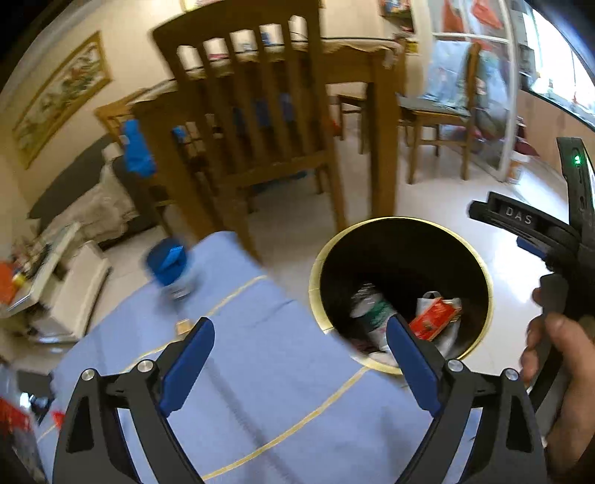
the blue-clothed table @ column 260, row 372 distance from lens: 7.2 inches
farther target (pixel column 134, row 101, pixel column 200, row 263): Pixel column 134, row 101
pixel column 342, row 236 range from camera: 12.8 inches
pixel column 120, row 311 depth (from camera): 10.1 inches
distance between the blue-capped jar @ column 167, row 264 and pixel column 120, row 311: 5.4 inches
